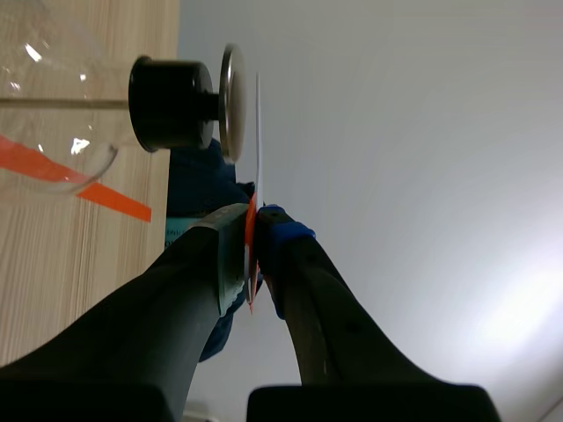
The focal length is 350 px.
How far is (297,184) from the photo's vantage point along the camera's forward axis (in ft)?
3.611

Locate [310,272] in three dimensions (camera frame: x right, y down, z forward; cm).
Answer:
(0.6, 1.5, 8.3)

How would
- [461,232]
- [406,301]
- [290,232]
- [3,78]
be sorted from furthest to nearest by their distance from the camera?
1. [406,301]
2. [461,232]
3. [3,78]
4. [290,232]

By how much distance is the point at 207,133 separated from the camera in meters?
0.145

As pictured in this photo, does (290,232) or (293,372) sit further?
(293,372)

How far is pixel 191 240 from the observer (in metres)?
0.092

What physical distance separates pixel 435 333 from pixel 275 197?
0.961 metres

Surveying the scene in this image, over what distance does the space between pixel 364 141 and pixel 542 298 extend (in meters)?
1.013

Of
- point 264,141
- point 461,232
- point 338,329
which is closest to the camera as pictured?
point 338,329

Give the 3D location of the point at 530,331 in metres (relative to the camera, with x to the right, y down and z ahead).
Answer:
(1.046, 0.527, 1.456)

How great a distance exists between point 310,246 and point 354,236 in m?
1.135

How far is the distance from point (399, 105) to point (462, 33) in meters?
0.227

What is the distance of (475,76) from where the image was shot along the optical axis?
0.931 m

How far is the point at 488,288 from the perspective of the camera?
1.323 m

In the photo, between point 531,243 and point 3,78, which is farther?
point 531,243

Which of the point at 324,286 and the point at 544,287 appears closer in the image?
the point at 324,286

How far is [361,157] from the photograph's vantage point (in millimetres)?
1052

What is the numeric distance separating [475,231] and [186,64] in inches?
49.70

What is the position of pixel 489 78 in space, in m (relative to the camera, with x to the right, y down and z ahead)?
(0.555, -0.358, 0.932)

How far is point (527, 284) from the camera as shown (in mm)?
1306

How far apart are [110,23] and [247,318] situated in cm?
128.4

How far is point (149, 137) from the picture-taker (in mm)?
137

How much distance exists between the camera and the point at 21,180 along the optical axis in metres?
0.226
